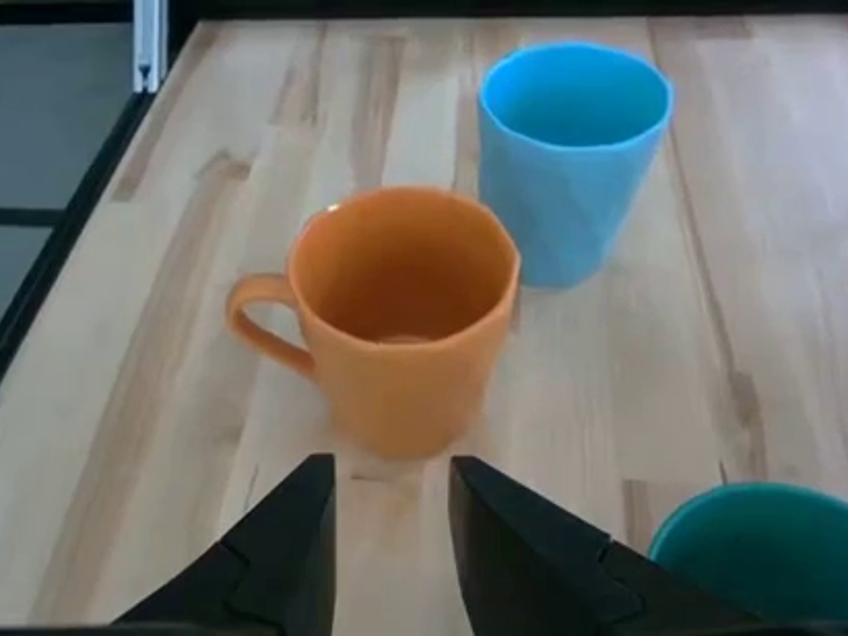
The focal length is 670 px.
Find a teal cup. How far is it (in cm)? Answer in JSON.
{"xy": [772, 546], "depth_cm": 19.5}
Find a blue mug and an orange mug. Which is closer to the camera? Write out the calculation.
Blue mug: pixel (576, 96), depth ≈ 34.0 cm
Orange mug: pixel (397, 288), depth ≈ 30.4 cm
Comparison: 30.4 < 34.0
Closer: orange mug
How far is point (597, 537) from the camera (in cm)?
7.7
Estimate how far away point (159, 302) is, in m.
0.383
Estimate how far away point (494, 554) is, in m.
0.087
